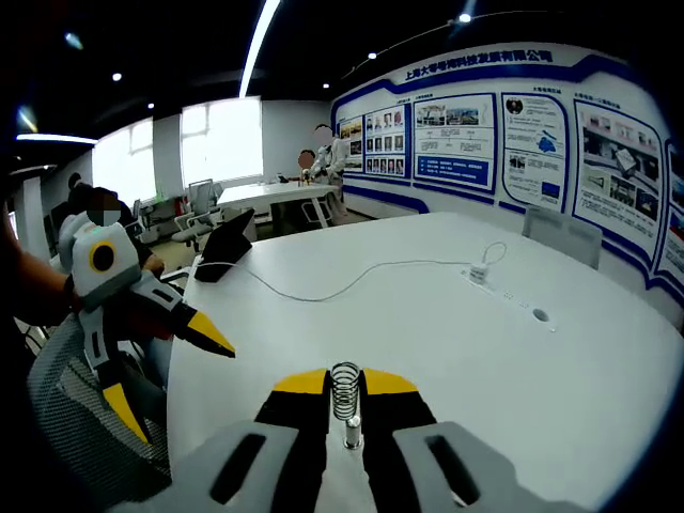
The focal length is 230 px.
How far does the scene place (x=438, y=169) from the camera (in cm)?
237.4

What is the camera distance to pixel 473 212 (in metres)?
2.144

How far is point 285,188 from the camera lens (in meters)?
2.256

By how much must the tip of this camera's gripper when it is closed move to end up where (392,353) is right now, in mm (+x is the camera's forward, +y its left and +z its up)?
(149, -56, -55)

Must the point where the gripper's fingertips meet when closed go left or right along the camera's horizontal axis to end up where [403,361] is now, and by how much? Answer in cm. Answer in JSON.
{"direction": "right", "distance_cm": 6.8}

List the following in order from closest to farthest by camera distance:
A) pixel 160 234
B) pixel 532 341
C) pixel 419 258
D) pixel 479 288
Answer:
pixel 532 341
pixel 479 288
pixel 419 258
pixel 160 234

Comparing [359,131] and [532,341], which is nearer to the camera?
[532,341]

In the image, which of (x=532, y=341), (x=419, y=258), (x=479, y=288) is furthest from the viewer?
(x=419, y=258)

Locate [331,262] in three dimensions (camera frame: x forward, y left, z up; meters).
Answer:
(0.533, 0.035, 0.003)

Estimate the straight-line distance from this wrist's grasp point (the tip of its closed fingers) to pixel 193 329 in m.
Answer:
0.130

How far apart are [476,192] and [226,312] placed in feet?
8.083

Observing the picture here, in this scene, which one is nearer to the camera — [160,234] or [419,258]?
[419,258]

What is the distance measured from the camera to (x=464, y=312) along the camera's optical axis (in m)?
0.342

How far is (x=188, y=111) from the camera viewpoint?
2.743 m

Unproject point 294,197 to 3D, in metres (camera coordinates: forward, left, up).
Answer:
(2.028, 0.492, 0.630)

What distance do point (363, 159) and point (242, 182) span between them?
2362mm

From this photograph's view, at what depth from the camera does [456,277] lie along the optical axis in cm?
45.5

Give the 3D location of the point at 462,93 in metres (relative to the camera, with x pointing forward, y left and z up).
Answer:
(1.670, -1.247, 1.838)

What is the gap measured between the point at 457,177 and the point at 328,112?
11.360 feet

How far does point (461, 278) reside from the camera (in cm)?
45.1

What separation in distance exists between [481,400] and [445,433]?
0.219 metres

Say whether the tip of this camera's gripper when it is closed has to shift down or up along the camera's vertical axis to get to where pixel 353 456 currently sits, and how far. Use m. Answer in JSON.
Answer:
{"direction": "down", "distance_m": 0.115}

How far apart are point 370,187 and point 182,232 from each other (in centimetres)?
300.8

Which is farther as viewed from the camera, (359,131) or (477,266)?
(359,131)

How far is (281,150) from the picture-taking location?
3.998 m

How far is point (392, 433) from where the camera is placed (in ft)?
0.171

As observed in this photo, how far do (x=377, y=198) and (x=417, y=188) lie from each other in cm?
96.1
